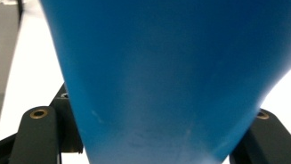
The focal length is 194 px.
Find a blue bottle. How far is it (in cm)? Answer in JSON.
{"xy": [170, 59], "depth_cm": 4.0}
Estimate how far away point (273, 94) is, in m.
0.252
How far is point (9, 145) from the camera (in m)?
0.071
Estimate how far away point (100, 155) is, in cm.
7.1
